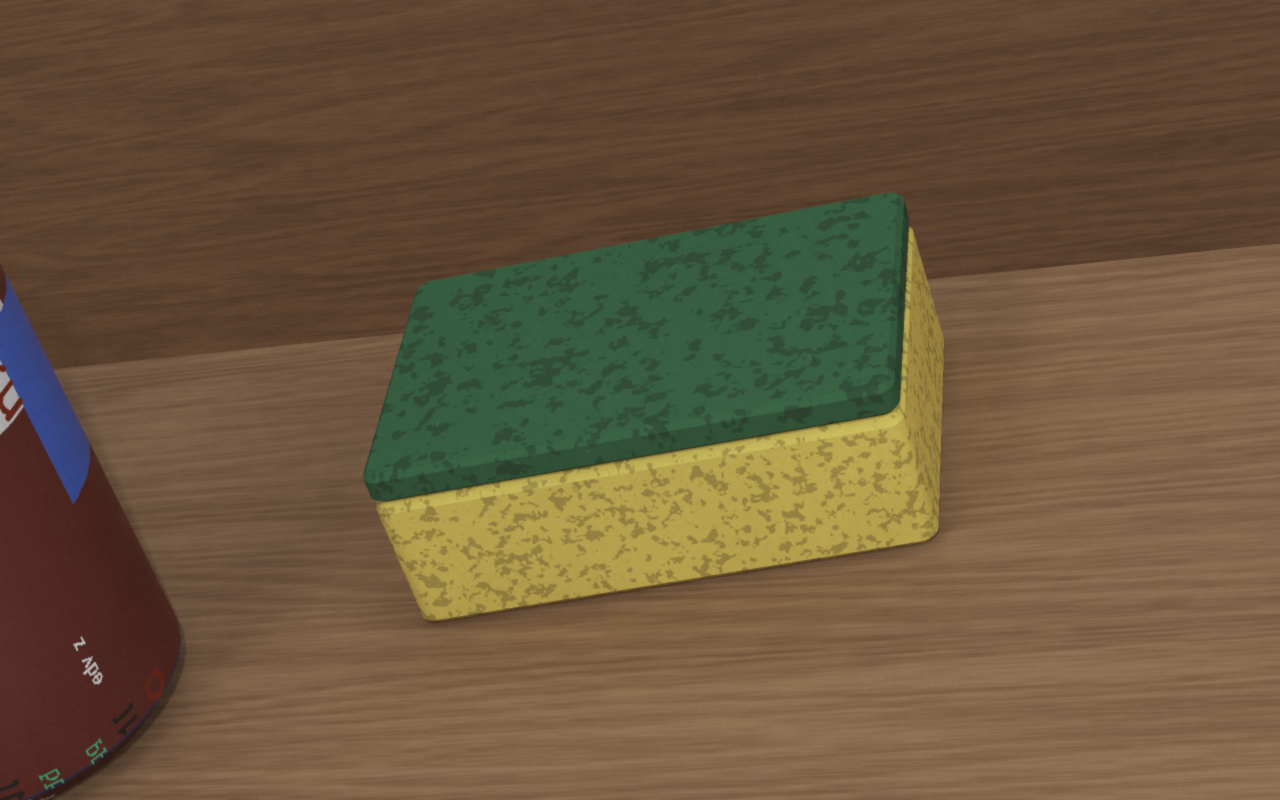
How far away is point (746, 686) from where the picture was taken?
1.577 ft

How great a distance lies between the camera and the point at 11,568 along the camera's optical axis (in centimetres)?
48.3

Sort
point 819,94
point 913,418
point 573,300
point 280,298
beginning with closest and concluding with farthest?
1. point 913,418
2. point 573,300
3. point 819,94
4. point 280,298

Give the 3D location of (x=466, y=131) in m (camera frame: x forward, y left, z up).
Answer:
(0.889, 0.053, 0.082)

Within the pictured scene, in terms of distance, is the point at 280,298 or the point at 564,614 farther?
the point at 280,298

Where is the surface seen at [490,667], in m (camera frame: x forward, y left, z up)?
(0.504, 0.026, -0.046)

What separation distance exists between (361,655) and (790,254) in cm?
10.4

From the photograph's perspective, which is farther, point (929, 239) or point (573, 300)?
point (929, 239)

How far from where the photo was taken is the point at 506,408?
0.504m

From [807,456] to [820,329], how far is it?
0.077 feet

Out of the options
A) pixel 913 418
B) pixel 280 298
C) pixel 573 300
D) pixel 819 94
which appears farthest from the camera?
pixel 280 298

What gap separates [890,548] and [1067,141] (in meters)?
0.364

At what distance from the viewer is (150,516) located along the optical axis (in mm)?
574

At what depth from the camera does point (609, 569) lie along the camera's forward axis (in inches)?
19.89

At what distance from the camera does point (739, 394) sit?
487 millimetres

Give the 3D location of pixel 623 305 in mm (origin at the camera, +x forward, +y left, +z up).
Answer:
(520, 3, 17)

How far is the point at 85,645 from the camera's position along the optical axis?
0.498 m

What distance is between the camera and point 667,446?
1.601 feet

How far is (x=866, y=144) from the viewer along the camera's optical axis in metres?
0.857

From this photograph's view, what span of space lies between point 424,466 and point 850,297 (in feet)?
0.258

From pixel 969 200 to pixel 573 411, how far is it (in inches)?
15.11

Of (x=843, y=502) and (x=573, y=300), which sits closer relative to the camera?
(x=843, y=502)

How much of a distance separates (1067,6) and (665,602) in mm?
359
